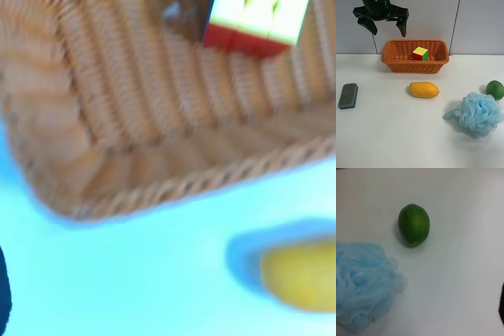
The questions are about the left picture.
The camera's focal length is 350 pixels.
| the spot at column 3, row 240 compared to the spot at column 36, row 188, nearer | spot at column 36, row 188 |
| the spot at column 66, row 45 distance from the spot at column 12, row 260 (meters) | 0.201 |
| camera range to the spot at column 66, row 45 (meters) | 0.313 |
